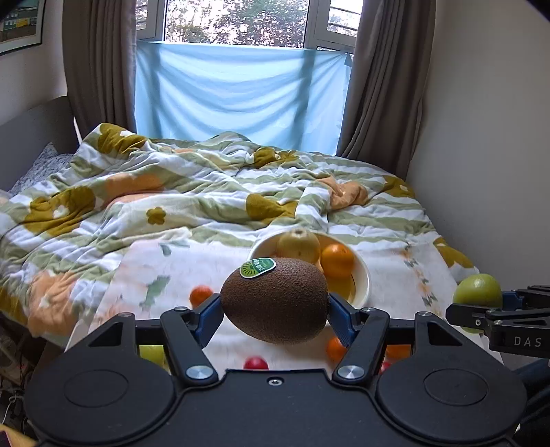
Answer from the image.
> Which direction, left or right, must x grow across the image so that the small orange fruit at (337, 258) gets a larger x than the small red fruit at (253, 362)?
right
> Going from the top of the image toward the bottom, which do you get to later: the small orange fruit at (337, 258) or the small red fruit at (253, 362)?
the small red fruit
> If a laser pointer held at the small orange fruit at (337, 258) put its dot on the small red fruit at (253, 362), in which direction across the image was it shining, left or right?
left
